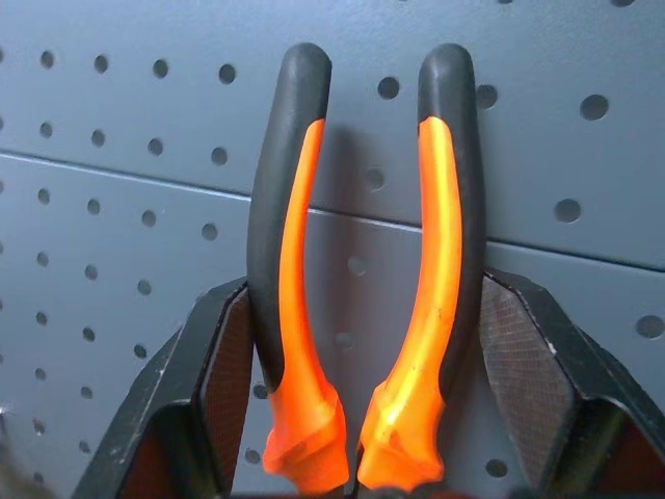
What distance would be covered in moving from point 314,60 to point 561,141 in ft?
0.212

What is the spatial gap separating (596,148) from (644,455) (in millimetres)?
73

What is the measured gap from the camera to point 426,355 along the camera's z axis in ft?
0.278

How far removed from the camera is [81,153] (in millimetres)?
143

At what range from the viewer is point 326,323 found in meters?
0.123

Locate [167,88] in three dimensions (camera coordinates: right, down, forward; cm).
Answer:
(-5.2, -5.2, 13.0)

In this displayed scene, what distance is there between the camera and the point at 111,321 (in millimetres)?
147

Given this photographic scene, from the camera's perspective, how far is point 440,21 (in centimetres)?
10.7

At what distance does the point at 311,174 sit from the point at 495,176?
5.1 centimetres

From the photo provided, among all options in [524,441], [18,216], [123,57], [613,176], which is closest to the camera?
[524,441]

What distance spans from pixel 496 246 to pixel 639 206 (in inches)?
1.35

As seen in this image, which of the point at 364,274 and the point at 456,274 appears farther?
the point at 364,274

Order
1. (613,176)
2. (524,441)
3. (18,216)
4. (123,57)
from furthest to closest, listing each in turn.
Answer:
(18,216), (123,57), (613,176), (524,441)

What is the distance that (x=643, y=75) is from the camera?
96mm

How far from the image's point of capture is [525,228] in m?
0.106

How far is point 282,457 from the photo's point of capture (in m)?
0.088

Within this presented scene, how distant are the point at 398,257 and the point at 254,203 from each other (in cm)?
4.7

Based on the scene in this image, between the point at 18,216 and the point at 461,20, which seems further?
the point at 18,216

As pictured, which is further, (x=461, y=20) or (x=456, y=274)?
(x=461, y=20)

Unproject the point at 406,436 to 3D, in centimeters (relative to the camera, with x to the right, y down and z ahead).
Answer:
(1.6, 3.9, 8.4)

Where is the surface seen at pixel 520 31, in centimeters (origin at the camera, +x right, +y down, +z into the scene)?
(4.8, -5.5, 10.2)

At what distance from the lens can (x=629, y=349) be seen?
0.103 meters

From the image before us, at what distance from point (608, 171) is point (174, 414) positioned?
0.109 metres
